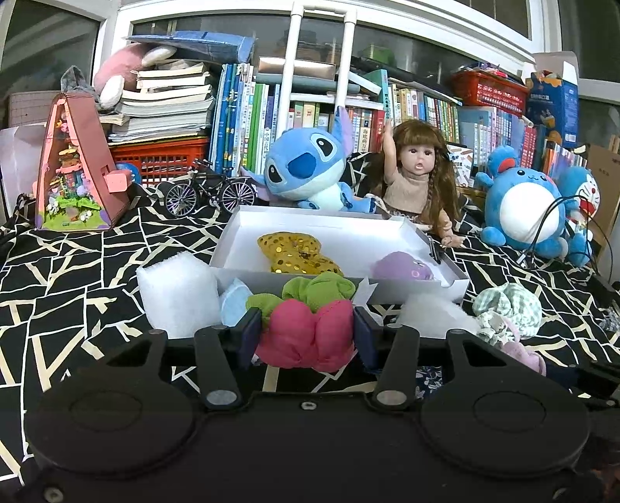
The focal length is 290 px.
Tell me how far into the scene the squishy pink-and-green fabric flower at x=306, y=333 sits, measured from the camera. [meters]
Approx. 0.138 meters.

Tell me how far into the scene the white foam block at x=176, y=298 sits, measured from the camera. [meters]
Approx. 0.208 meters.

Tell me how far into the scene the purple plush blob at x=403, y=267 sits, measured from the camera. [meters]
Approx. 0.324 meters.

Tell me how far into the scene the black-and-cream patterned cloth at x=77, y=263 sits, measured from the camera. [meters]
Approx. 0.298 meters.

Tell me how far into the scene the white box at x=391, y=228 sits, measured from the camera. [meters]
Approx. 0.503 meters.

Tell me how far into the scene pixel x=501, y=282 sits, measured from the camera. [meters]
Approx. 0.385 meters.

